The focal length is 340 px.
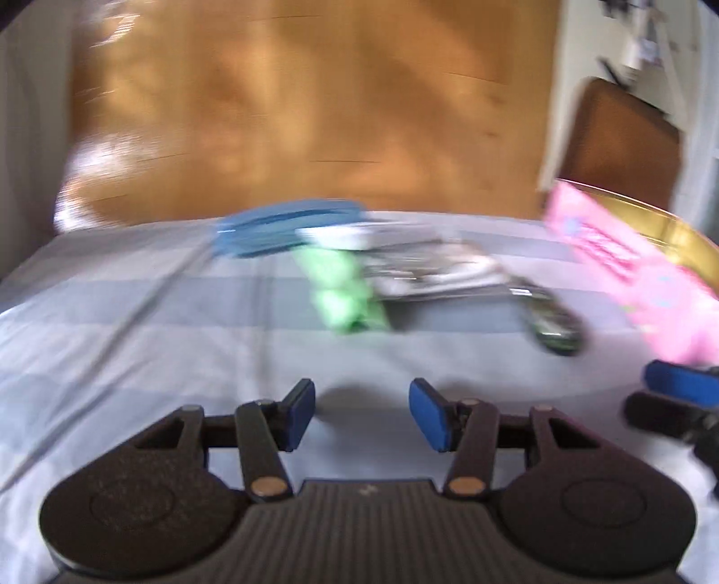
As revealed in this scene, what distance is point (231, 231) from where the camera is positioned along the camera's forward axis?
27.3 cm

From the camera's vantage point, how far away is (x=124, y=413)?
0.470 feet

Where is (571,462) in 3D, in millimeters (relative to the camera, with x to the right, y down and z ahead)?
(47, 35, 60)

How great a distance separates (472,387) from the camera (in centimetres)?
18.1

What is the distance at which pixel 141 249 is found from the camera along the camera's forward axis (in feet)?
0.96

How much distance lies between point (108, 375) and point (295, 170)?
0.34 meters

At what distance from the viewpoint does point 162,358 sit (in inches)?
7.06

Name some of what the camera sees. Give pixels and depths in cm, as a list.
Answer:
- pale bedsheet (135, 341): 18.7 cm
- wooden headboard (315, 112): 38.3 cm
- pink container (629, 264): 25.2 cm

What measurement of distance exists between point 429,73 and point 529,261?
0.28m

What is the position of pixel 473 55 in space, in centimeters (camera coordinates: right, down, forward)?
(14.4, -34.5, 34.2)

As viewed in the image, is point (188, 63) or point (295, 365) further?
point (188, 63)

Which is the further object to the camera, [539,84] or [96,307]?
[539,84]

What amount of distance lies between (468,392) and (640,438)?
0.12 metres

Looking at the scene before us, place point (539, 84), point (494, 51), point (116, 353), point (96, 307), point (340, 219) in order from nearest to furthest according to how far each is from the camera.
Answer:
point (116, 353), point (96, 307), point (340, 219), point (494, 51), point (539, 84)

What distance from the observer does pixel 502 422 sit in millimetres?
92

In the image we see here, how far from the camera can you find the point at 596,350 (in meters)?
0.21

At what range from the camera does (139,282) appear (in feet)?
0.79

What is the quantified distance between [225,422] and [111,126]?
51.3 centimetres
